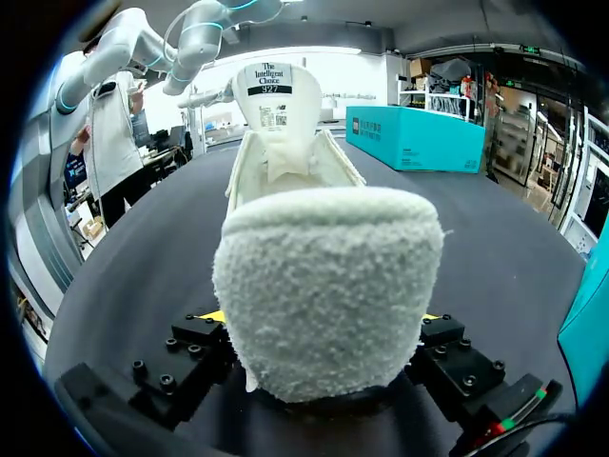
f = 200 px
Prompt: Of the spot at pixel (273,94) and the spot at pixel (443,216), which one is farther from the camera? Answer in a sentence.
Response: The farther one is the spot at pixel (443,216).

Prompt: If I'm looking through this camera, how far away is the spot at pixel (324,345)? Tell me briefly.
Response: About 4.7 cm from the camera.

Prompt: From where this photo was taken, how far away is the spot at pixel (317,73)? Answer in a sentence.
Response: It's about 314.2 cm away.

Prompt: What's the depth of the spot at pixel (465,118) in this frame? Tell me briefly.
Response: 207.5 cm or so.

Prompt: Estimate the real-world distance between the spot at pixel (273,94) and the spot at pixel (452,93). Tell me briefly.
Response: Around 369.6 cm.

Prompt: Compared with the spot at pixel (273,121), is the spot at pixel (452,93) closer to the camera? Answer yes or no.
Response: No

